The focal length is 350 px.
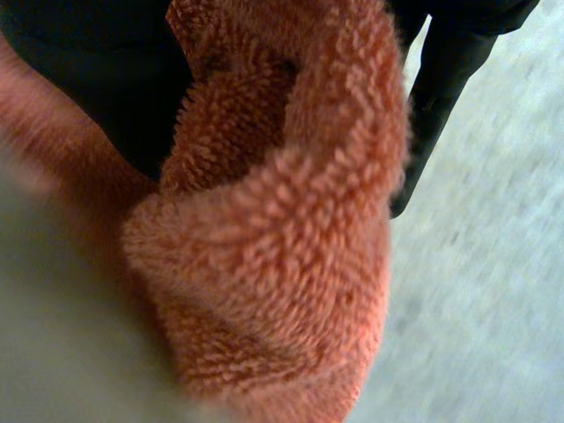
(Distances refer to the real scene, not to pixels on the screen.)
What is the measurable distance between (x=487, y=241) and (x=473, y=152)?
0.435 feet

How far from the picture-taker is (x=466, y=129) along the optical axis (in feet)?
1.688

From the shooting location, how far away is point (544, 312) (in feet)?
1.500

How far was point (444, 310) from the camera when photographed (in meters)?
0.455

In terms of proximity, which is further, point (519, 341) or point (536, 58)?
point (536, 58)

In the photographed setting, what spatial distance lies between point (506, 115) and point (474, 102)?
51 mm

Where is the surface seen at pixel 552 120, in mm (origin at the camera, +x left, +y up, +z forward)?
(-415, 134, 522)

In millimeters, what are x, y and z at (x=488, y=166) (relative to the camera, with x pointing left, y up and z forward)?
(-305, 61, 502)

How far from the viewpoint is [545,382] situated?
0.438 m

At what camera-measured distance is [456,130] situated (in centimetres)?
51.4

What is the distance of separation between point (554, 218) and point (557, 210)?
0.51 inches

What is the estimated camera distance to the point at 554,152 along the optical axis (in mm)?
510

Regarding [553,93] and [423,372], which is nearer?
[423,372]

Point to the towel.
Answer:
[282,265]

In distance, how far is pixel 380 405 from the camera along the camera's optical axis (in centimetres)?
42.7

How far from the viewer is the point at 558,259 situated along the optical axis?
474 millimetres

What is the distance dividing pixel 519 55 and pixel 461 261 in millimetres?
350
